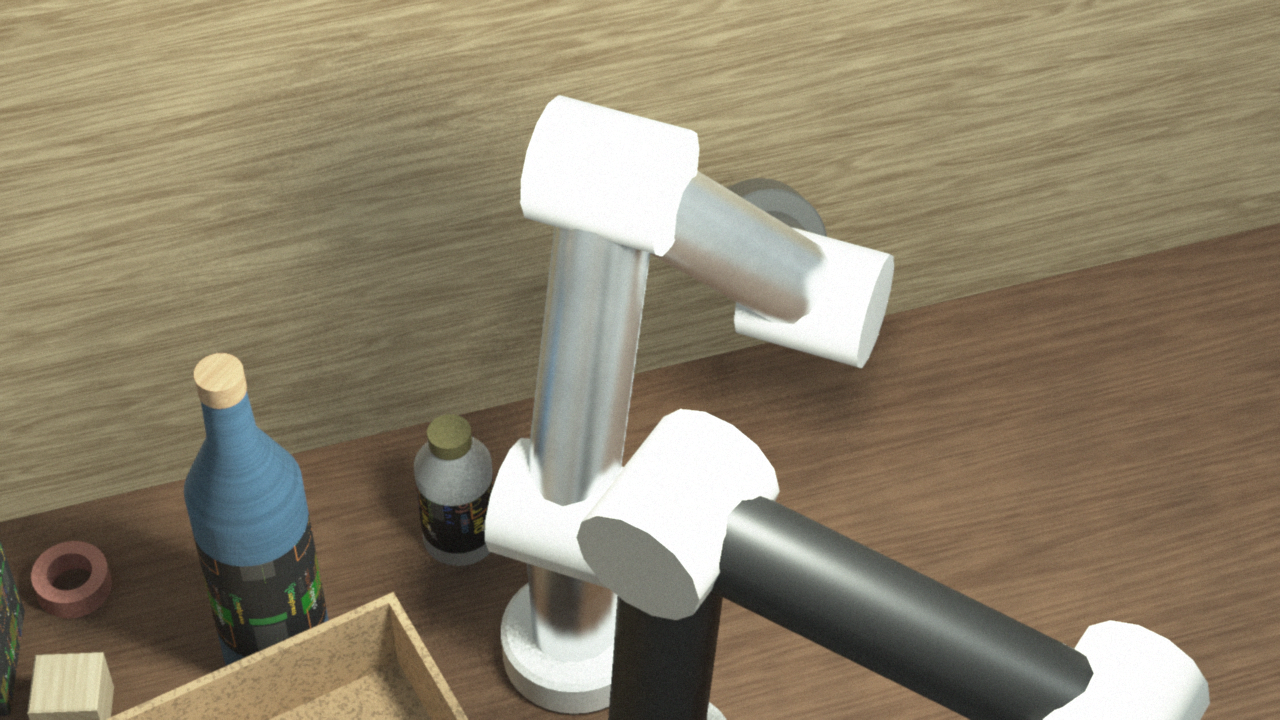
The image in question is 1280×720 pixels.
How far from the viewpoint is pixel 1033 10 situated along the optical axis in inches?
84.70

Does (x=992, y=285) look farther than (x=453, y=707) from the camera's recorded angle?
Yes

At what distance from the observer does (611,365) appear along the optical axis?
1.61m

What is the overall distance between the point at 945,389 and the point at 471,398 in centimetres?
51.7

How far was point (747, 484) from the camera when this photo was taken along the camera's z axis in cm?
140.2

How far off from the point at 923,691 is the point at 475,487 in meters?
0.50

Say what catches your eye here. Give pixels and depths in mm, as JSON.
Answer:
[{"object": "block", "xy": [71, 687], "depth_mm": 1756}]

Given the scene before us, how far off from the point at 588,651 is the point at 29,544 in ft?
1.40

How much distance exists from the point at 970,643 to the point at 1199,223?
1.14 meters

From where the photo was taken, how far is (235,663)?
5.684ft

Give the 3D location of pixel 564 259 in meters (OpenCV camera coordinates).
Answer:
(-0.045, -0.060, 1.579)

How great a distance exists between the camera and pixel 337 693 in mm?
1801

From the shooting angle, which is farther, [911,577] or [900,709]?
[900,709]

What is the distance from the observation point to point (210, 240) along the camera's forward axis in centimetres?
208.0

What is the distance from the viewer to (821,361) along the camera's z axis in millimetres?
1988

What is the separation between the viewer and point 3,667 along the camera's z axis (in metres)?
1.78

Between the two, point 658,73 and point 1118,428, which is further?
point 658,73

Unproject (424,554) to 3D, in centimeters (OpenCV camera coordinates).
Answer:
(-15.4, 13.9, 187.9)
